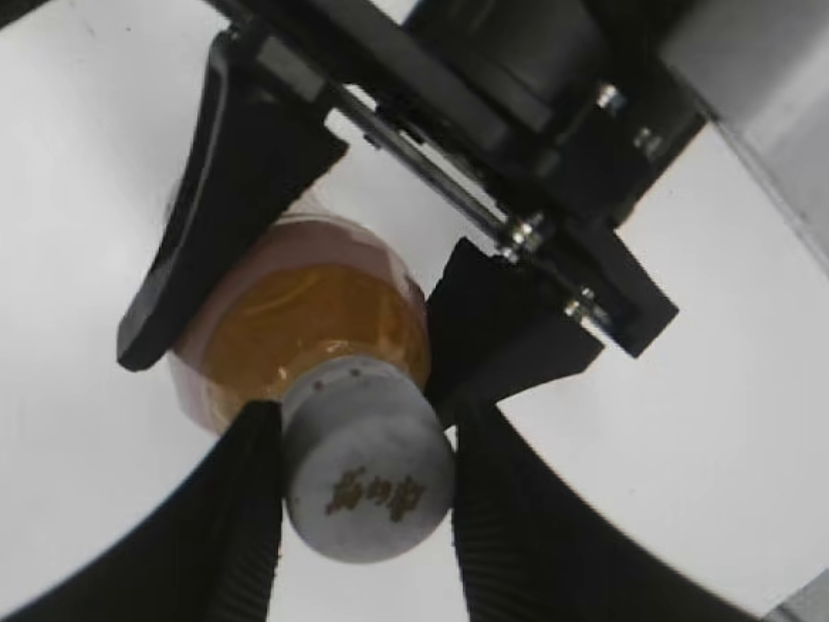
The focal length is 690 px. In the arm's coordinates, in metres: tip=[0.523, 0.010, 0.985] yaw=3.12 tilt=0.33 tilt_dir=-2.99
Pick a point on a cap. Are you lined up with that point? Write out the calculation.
Cap: pixel (368, 473)
Spot straight below the gripper: (371, 458)
Offset right in the image: about -0.005 m
Offset up in the image: about 0.005 m, ignoring height (the point only appears below the landing spot because of the viewpoint)
Image right, in the arm's axes = (cos(yaw), sin(yaw)) = (cos(3.12), sin(3.12)) = (-1.000, 0.022)
Image up, in the arm's axes = (-sin(yaw), cos(yaw)) = (-0.022, -1.000)
Move = offset right * image right + offset up * image up = -0.005 * (-1.000, 0.022) + 0.005 * (-0.022, -1.000) = (0.005, -0.005) m
Target = tip + move = (0.523, 0.010) + (0.005, -0.005) = (0.528, 0.005) m
Length of the move = sqrt(0.005^2 + (-0.005)^2) = 0.007 m
Lined up (within 0.02 m)? 0.007 < 0.02, so yes
